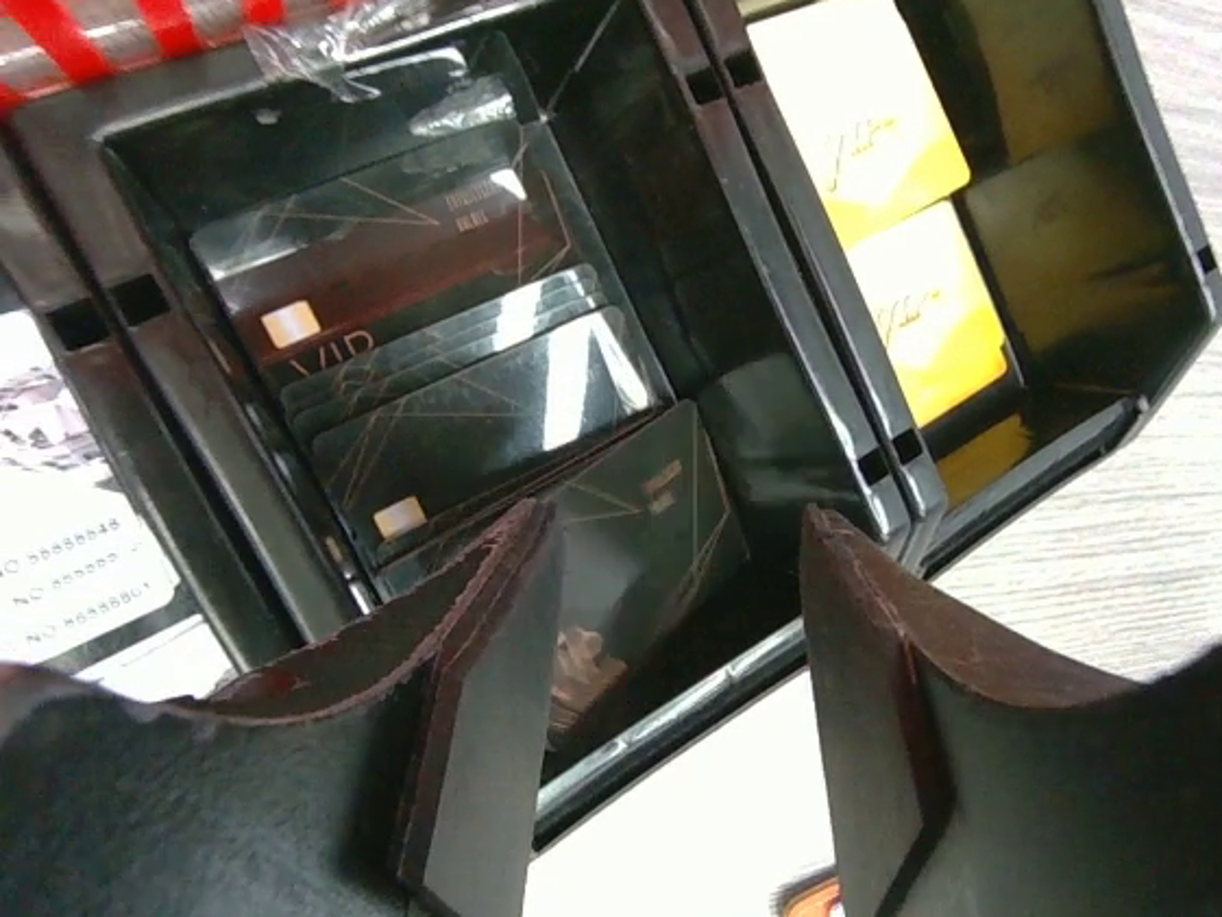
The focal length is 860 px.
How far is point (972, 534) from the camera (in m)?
0.248
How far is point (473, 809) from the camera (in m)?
0.090
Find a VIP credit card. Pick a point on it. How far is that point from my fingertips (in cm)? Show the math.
Where the fingertips would meet: pixel (679, 532), depth ≈ 14.9 cm
VIP credit card: pixel (554, 395), depth ≈ 22.8 cm
Forward = object depth - fingertip depth = 22.8 - 14.9 = 7.9 cm
Right of the fingertips ≈ -3.5 cm
Down from the fingertips ≈ -2.7 cm
Distance = sqrt(forward^2 + right^2 + down^2) = sqrt(7.9^2 + (-3.5)^2 + (-2.7)^2) = 9.1 cm
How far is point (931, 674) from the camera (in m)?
0.076
